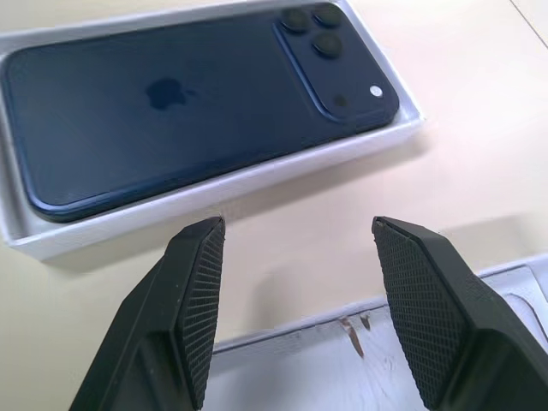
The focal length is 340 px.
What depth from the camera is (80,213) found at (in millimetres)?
117

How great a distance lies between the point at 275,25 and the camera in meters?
0.16

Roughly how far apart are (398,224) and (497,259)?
86 millimetres

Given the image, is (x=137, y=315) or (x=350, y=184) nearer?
(x=137, y=315)

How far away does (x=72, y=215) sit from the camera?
116mm

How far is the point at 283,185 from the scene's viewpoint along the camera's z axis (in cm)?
14.3

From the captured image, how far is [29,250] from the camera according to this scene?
11.3 centimetres

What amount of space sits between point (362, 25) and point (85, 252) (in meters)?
0.17

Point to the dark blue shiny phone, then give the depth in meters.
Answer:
[184, 107], 0.136 meters

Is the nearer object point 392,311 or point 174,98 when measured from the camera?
point 392,311

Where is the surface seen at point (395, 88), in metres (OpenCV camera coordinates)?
(0.062, -0.058, 0.167)

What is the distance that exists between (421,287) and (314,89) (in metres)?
0.11

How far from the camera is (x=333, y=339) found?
0.12 m

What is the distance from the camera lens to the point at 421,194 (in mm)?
152

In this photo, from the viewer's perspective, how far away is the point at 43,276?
117mm

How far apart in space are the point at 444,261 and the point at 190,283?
0.170 feet

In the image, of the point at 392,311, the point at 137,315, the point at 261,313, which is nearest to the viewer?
the point at 137,315

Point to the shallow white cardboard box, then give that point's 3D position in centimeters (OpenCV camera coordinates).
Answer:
(214, 184), at (-2.1, -0.8, 12.7)

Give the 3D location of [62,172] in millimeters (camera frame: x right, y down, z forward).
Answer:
(-73, -12, 119)
